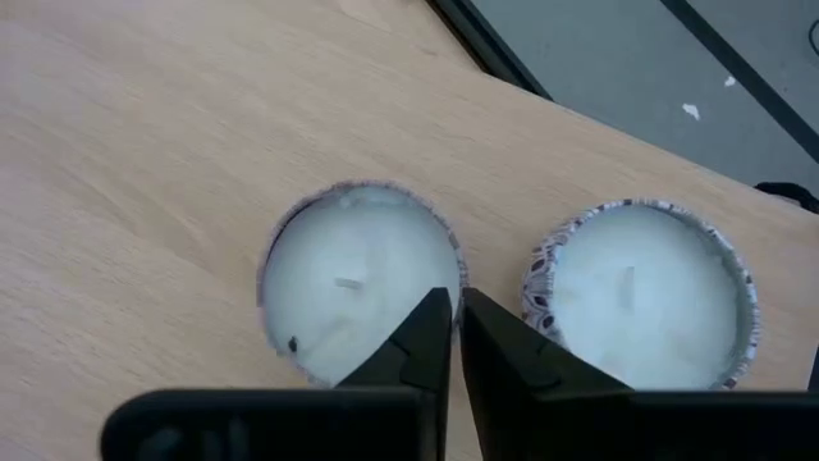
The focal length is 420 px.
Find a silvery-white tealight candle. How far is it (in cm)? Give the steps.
Pixel: (362, 255)
Endpoints: (266, 324), (442, 221)
Apparent size = sqrt((442 - 266)**2 + (324 - 221)**2) = 204 px
True size ~ 5.9 cm
Distance from the camera = focal length * true size / apparent size = 420 * 5.9 / 204 = 12.1 cm
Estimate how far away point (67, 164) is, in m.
0.156
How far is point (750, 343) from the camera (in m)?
0.111
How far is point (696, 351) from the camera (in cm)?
11.1
